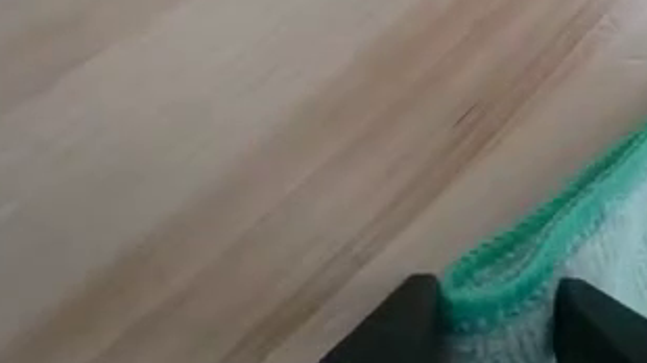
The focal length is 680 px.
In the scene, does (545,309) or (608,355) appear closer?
(608,355)

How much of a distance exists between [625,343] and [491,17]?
59 mm

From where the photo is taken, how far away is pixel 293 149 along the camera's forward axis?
0.098m

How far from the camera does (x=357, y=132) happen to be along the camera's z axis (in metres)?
0.102

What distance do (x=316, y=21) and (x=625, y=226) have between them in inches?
2.52

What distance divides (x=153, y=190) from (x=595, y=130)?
0.255 ft

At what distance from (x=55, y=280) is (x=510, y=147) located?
2.79 inches

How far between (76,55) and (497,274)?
0.221 feet

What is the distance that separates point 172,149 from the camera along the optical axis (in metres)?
0.092

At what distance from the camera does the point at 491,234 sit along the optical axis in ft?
0.361

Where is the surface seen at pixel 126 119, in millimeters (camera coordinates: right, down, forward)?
(-24, -8, 90)

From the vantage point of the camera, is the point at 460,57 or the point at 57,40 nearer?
the point at 57,40

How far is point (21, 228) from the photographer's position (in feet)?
0.281

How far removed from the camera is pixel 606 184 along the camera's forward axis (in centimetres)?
11.3

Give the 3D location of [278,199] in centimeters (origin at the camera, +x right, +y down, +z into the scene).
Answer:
(-0.6, 0.3, 9.7)

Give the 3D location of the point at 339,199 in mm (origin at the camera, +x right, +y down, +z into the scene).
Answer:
(3, 3, 100)

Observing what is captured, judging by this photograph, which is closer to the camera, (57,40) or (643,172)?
(57,40)

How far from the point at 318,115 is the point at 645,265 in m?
0.065

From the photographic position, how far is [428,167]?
0.348 feet

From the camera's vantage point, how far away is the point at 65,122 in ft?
0.288

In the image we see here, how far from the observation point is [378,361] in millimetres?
78
